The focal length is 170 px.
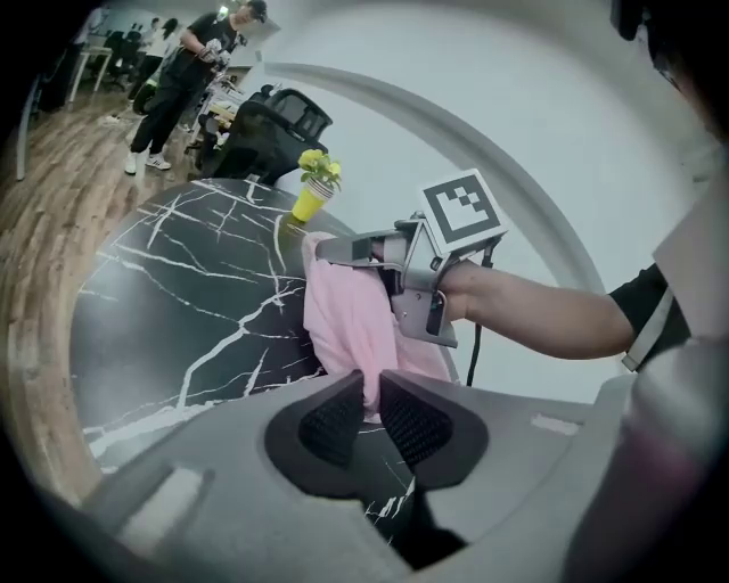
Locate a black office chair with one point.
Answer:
[273, 120]

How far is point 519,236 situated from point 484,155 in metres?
0.482

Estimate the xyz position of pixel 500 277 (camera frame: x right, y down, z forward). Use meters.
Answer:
(0.131, -0.009, 0.145)

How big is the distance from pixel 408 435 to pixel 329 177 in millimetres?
452

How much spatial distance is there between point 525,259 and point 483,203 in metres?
0.935

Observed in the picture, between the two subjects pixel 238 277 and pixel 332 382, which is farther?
pixel 238 277

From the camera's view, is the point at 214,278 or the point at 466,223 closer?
the point at 466,223

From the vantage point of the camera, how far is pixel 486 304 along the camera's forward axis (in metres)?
0.153

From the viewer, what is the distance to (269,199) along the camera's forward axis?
0.357 m

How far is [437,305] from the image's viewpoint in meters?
0.161

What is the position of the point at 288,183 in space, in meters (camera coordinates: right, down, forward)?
(-0.682, -0.891, 1.286)

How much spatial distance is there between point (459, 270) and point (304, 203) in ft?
1.225

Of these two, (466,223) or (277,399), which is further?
(466,223)

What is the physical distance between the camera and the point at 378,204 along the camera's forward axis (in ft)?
3.266

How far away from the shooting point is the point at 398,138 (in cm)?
88.1

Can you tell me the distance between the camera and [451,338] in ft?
0.509

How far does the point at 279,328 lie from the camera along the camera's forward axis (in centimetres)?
18.6

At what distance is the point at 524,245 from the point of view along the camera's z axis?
698mm
